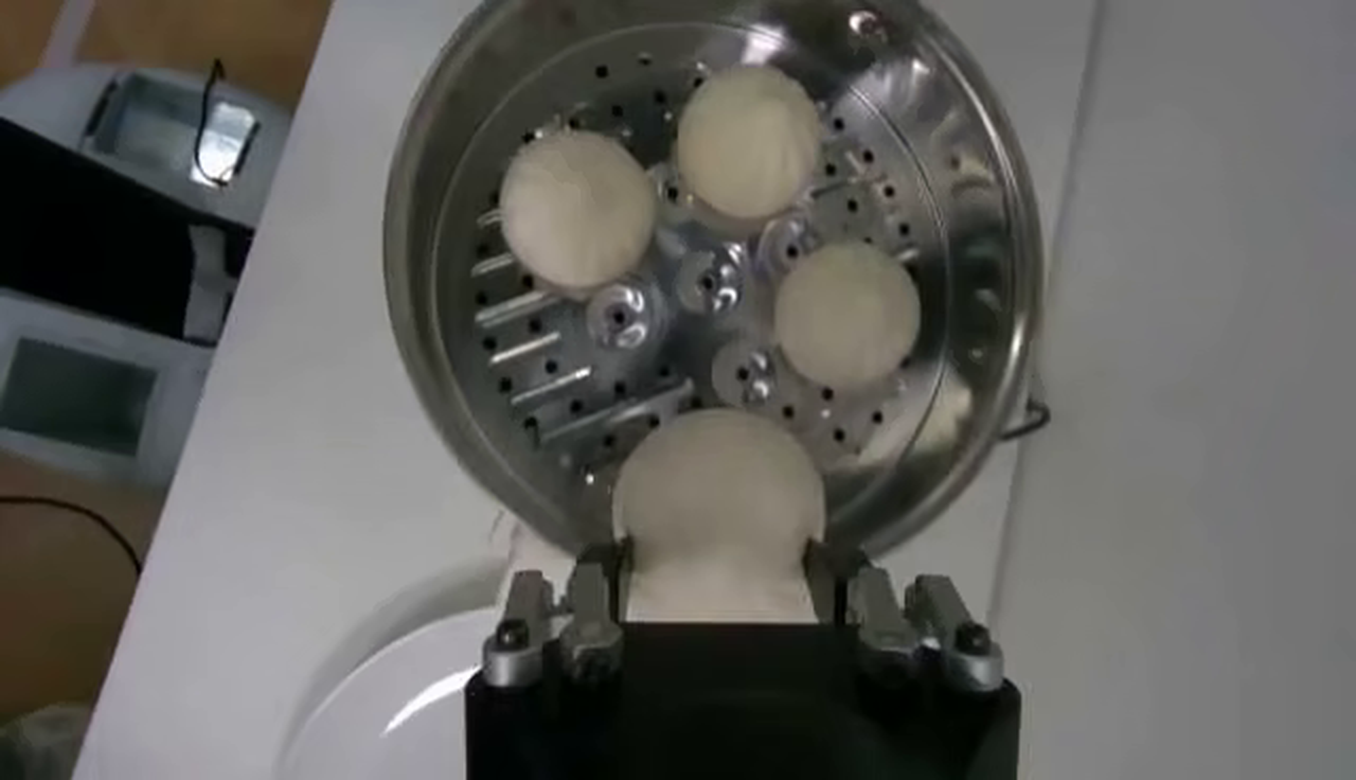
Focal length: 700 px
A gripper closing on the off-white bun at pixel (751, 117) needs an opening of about 2.8 inches.
